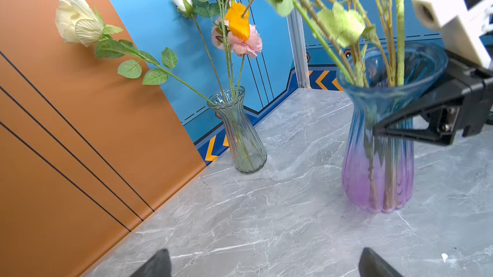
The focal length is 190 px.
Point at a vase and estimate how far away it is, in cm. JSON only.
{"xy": [248, 151], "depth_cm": 53.8}
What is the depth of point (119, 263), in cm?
45.9
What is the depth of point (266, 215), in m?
0.451
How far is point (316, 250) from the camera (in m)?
0.363
